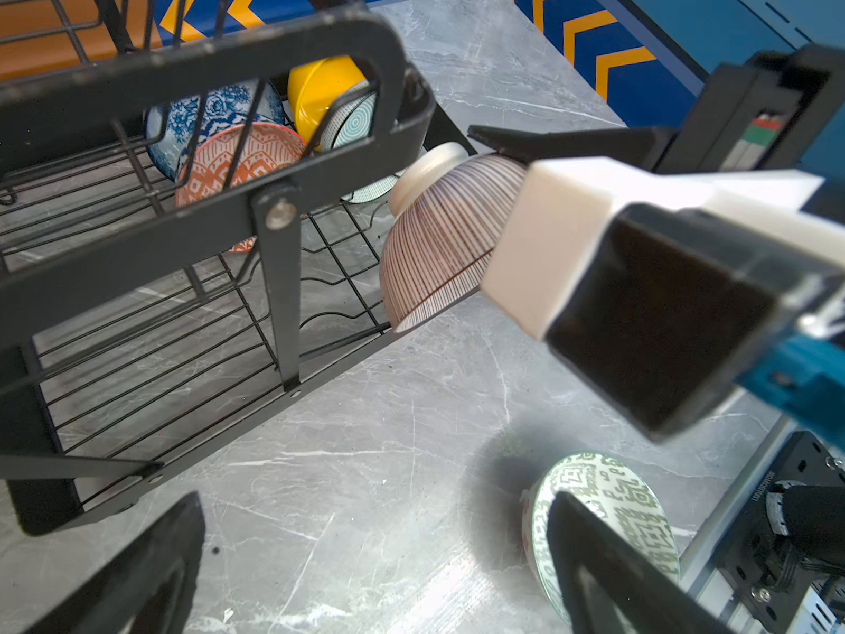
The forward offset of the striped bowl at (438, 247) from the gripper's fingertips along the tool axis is 8.2 cm.
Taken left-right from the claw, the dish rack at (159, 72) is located 3.1 cm left.
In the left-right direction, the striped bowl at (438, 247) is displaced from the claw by 2.7 cm right.
